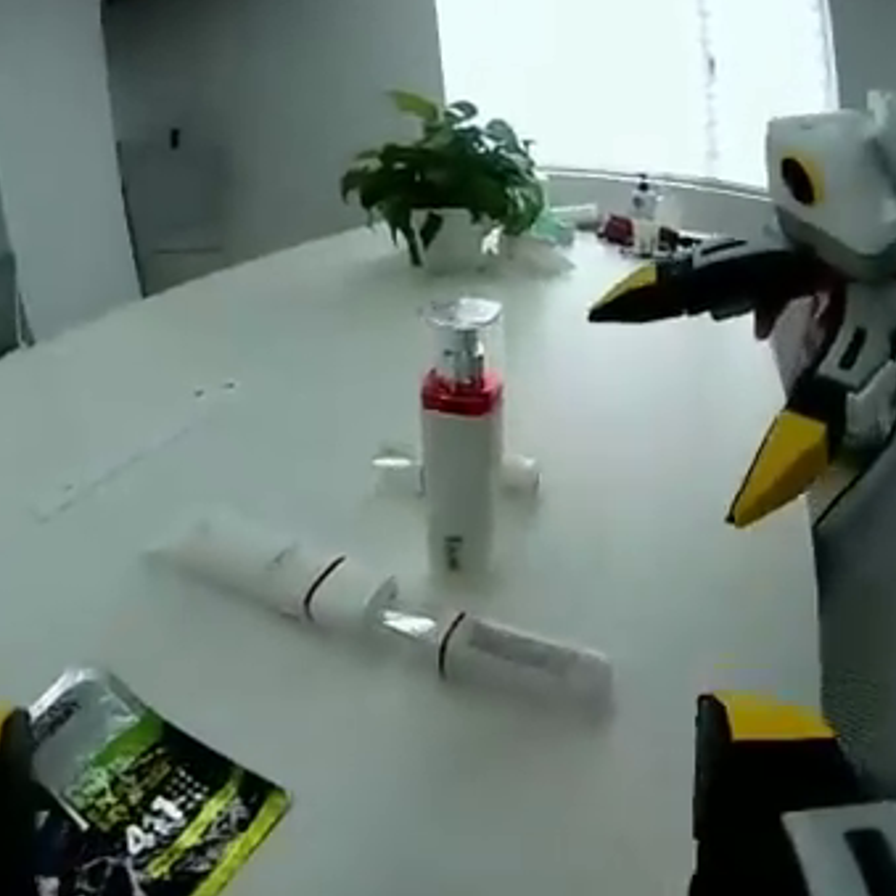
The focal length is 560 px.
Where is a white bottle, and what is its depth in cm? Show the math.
Pixel: (463, 387)
Edge pixels: (424, 437), (500, 437)
Apparent size = 500 − 424 = 76 px
Actual size ≈ 3.9 cm
Distance from the camera = focal length × actual size / apparent size = 560 × 3.9 / 76 = 28.7 cm
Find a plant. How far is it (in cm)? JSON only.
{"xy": [474, 167], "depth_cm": 90.1}
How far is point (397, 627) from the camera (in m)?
0.284
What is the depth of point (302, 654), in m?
0.291
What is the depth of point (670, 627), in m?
0.273
